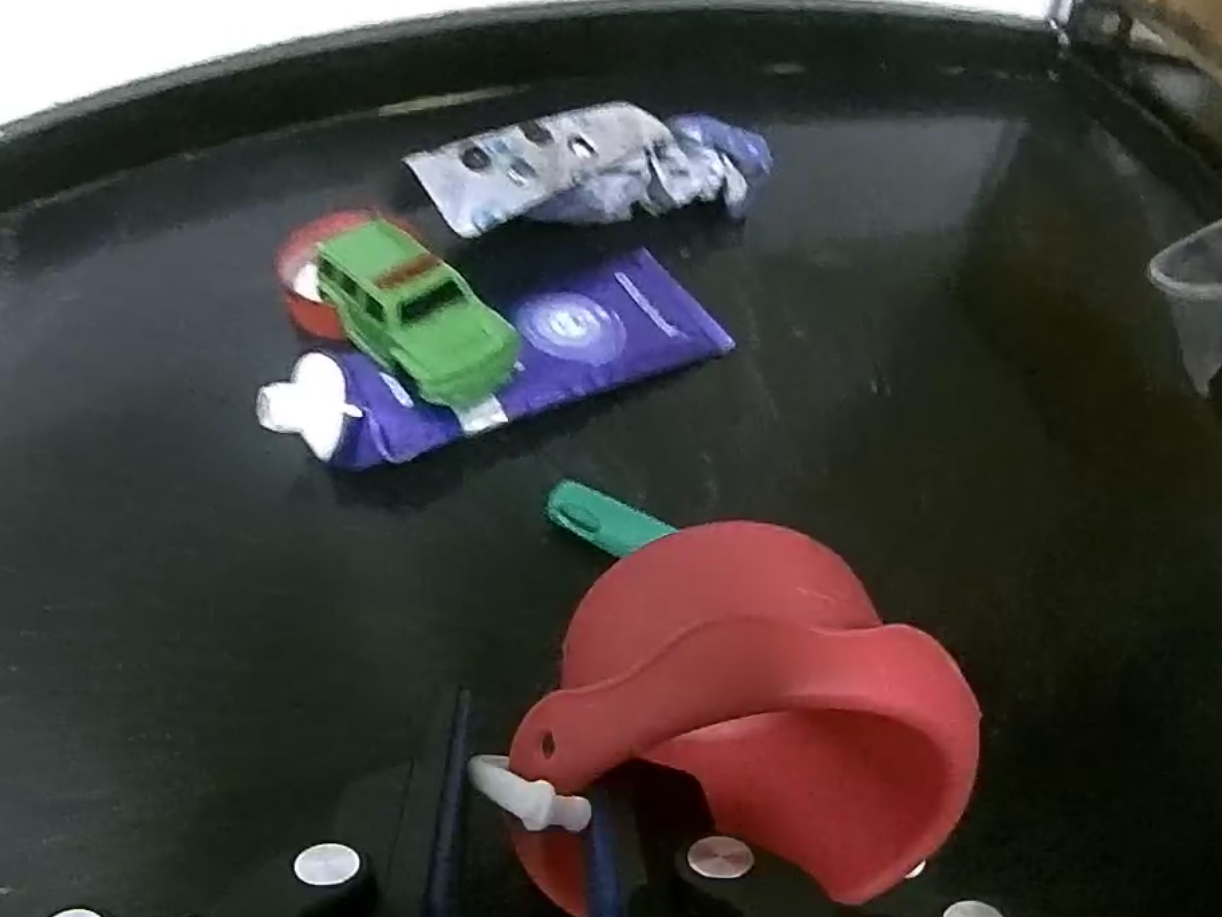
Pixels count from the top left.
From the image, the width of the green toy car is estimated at 3.6 centimeters.
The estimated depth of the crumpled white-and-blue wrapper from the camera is 26.8 centimeters.
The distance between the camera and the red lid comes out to 26.1 centimeters.
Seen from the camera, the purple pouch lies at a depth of 24.7 centimeters.
